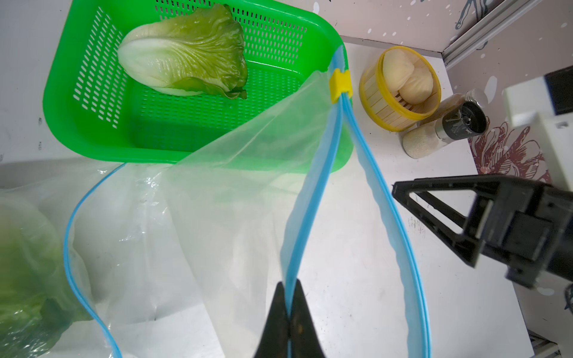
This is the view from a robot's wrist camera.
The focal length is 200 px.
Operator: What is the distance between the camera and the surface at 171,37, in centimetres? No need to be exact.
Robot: approximately 27 centimetres
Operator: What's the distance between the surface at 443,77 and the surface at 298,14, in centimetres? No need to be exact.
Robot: approximately 49 centimetres
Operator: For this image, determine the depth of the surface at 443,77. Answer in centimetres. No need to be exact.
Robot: approximately 57 centimetres
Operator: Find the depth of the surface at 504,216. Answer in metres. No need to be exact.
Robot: approximately 0.14 metres
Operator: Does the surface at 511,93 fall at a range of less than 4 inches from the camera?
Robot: no
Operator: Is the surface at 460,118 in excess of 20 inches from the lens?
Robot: no
